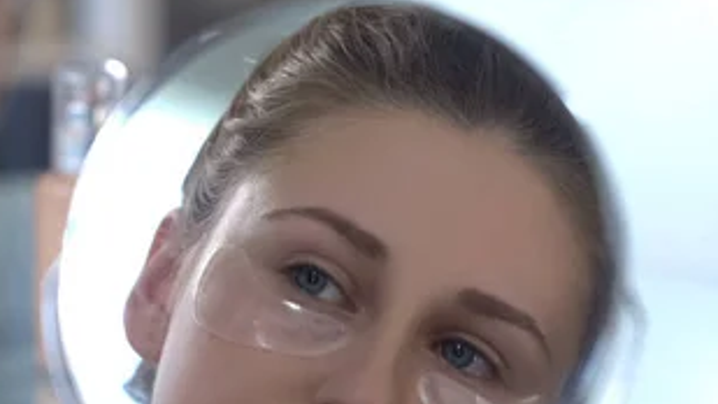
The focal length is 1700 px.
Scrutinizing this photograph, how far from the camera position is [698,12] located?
1602 millimetres

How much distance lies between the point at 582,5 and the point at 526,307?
103cm

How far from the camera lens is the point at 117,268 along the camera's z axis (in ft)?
2.18

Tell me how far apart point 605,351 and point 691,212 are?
40.7 inches

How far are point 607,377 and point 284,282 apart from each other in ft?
0.42

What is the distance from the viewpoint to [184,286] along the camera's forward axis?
2.09 feet

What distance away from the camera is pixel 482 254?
0.59 metres

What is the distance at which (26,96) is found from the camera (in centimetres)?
174

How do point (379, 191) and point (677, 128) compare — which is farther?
point (677, 128)

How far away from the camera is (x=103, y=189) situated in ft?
2.25

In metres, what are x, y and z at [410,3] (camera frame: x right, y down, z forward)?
(0.02, -0.08, 0.65)

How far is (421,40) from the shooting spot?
642mm

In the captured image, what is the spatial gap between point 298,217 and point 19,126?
1153 millimetres

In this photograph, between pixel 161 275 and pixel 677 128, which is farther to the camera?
pixel 677 128

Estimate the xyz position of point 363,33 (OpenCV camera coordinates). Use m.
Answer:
(0.00, -0.06, 0.64)

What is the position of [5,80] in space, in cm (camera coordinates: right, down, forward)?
(-10, -3, 47)

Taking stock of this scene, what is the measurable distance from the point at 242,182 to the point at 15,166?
1074 mm

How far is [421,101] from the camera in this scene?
628 mm

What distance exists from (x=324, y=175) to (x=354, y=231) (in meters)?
0.03

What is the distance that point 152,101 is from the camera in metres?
0.67
